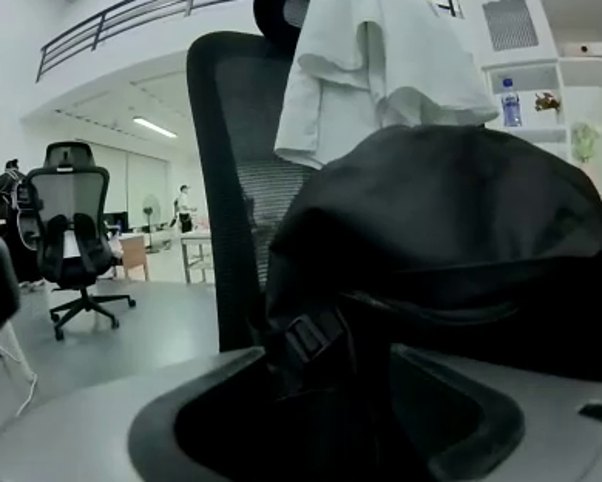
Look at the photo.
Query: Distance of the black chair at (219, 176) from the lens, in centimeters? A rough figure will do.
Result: Around 24 cm
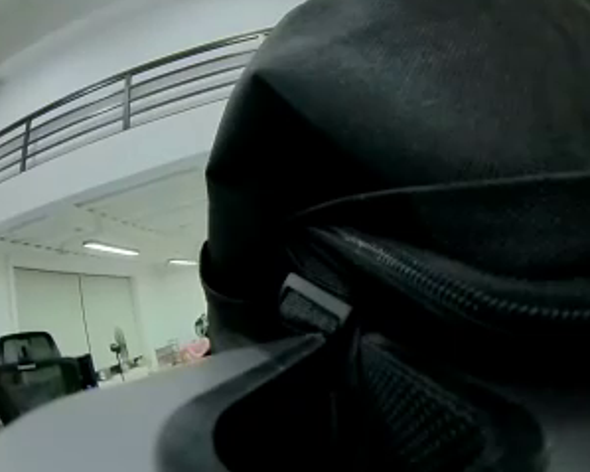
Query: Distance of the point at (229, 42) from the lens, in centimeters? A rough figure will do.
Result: Around 279 cm
